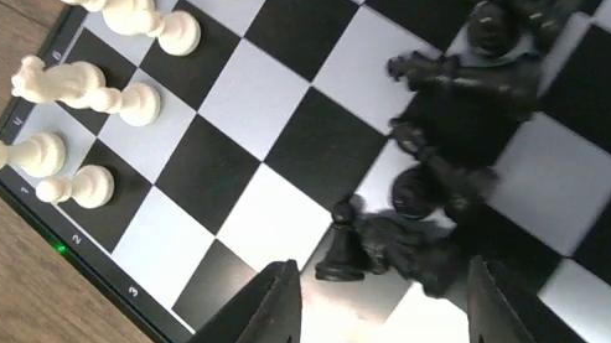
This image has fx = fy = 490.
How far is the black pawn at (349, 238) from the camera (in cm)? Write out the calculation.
True size ≈ 2.4 cm
Edge pixels: (336, 282), (358, 210)
Size in the image = √((358 − 336)² + (282 − 210)²) = 75 px
Distance = focal length × true size ÷ size in the image = 490 × 2.4 ÷ 75 = 15.7 cm
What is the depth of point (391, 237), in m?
0.145
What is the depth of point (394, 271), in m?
0.152
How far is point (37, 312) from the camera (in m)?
0.204
